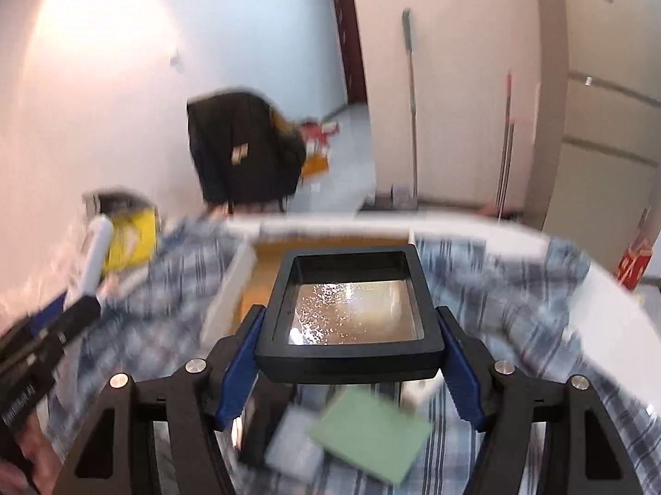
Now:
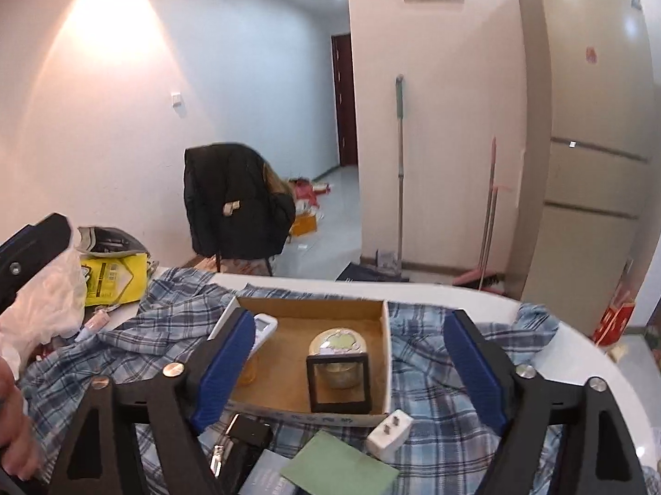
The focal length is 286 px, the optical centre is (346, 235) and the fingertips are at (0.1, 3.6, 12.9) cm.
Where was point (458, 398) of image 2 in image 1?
[493, 339]
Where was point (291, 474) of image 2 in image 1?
[318, 435]
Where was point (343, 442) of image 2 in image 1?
[372, 397]
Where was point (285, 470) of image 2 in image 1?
[311, 432]
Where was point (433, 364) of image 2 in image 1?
[465, 302]
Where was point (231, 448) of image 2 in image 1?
[253, 414]
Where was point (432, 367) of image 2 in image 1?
[464, 305]
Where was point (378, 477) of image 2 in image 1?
[411, 434]
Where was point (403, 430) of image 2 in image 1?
[436, 380]
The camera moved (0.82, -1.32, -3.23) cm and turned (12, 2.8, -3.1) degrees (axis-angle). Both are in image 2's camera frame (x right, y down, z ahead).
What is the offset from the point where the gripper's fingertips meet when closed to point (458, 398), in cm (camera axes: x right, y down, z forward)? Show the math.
Match in image 1: (493, 339)
Lens distortion: large, but it has little effect on this depth
With the camera's turn undone = (493, 339) rotated by (-12, -2.8, 3.1) degrees = (483, 418)
Shift in x = 483 − 458 = 25 px
Pixels from centre = 483 − 346 = 137 px
Depth = (focal length × move right − pixels from centre × move ahead) ÷ shift = (286 × 0.82 − 137 × (-3.23)) ÷ 25 = (234.52 − (-442.51)) ÷ 25 = 677.03 ÷ 25 = 27.1 cm
Right of the camera ≈ 12.8 cm
Down from the camera ≈ 18.7 cm
Offset = (right, down, depth) − fingertips = (12.8, 18.7, 27.1) − (0.1, 3.6, 12.9) = (12.7, 15.1, 14.2) cm
Between the fingers? no
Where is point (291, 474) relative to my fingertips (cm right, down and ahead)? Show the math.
Match in image 1: (318, 435)
Lens distortion: too large to triangulate
Depth ≈ 19.7 cm
Right of the camera ≈ -5.3 cm
Down from the camera ≈ 22.8 cm
Offset = (right, down, depth) − fingertips = (-5.3, 22.8, 19.7) − (0.1, 3.6, 12.9) = (-5.4, 19.2, 6.8) cm
Between the fingers? no
